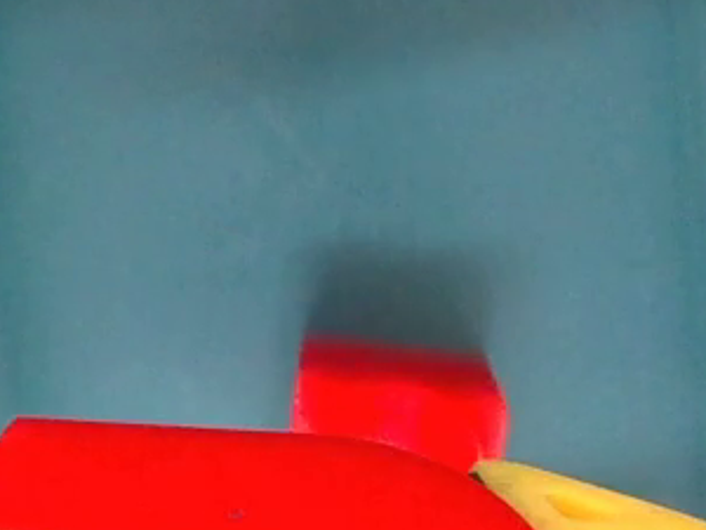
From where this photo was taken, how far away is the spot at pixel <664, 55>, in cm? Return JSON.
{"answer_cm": 14.7}
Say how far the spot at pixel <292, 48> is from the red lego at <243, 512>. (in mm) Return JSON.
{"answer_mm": 88}
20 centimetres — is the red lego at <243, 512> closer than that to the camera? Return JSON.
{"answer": true}
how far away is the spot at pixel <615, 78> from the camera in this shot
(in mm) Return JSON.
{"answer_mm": 148}
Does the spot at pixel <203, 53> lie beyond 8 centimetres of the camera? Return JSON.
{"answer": true}
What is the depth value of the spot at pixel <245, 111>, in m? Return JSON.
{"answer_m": 0.148}
